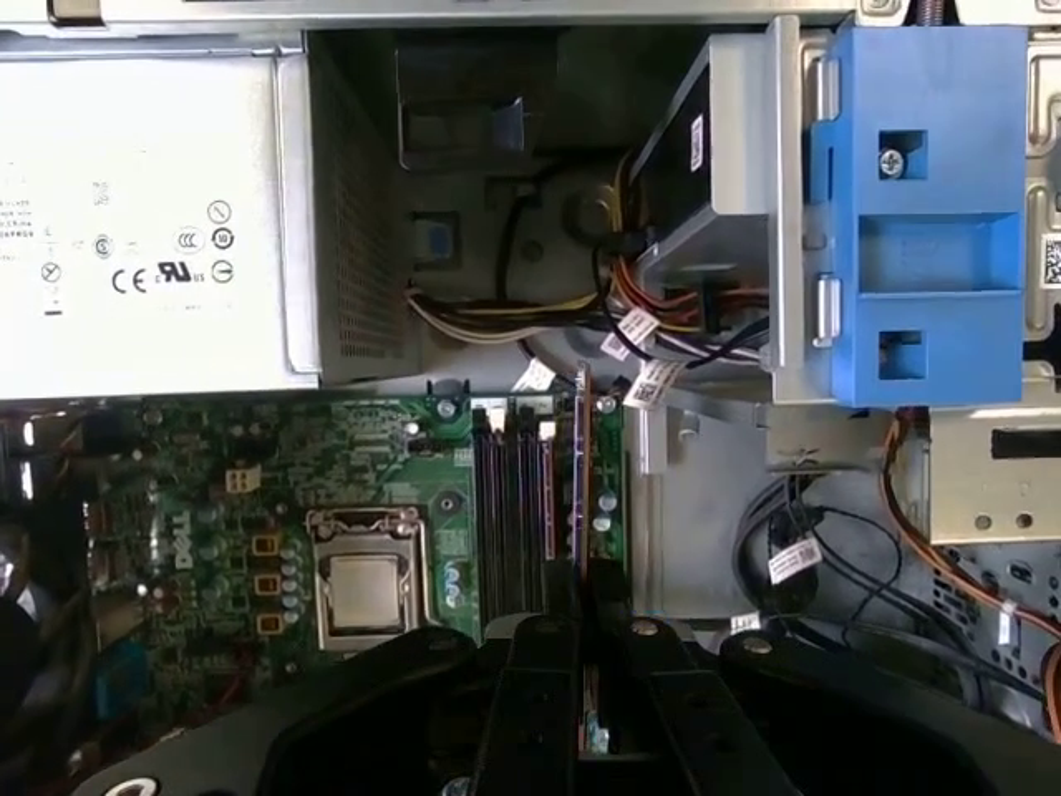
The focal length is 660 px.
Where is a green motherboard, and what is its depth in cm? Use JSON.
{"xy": [285, 534], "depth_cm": 29.9}
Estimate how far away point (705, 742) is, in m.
0.08
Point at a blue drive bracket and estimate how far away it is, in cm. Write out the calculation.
Location: (919, 169)
Endpoints: (826, 217), (1023, 217)
Span in the image = 1023 − 826 = 197 px
Actual span ≈ 4.2 cm
Distance from the camera = focal length × actual span ÷ span in the image = 660 × 4.2 ÷ 197 = 14.1 cm
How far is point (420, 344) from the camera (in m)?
0.30
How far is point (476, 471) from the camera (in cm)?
29.3
